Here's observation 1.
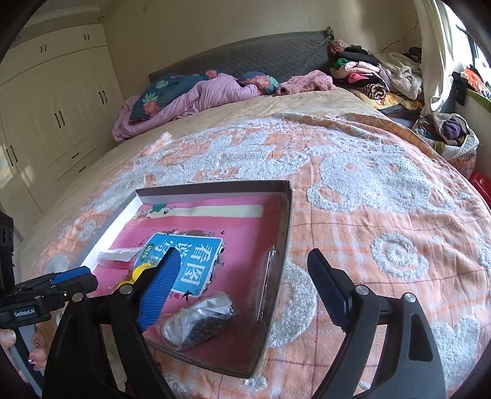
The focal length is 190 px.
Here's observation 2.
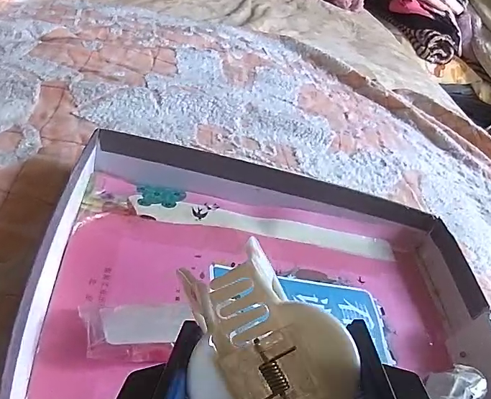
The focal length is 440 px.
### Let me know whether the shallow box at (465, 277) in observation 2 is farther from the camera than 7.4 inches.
Yep

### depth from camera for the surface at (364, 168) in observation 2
19.3 inches

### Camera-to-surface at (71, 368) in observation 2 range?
7.9 inches

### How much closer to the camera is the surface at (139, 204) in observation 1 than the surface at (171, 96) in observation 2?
4.6 inches

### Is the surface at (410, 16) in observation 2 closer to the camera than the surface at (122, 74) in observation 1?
Yep

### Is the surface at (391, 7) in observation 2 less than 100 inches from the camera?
Yep

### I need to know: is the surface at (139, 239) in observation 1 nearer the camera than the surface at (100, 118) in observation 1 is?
Yep

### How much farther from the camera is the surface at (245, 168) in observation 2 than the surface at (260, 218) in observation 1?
3.4 inches

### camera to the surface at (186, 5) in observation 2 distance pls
31.8 inches

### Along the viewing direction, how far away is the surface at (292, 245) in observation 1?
8.0 inches

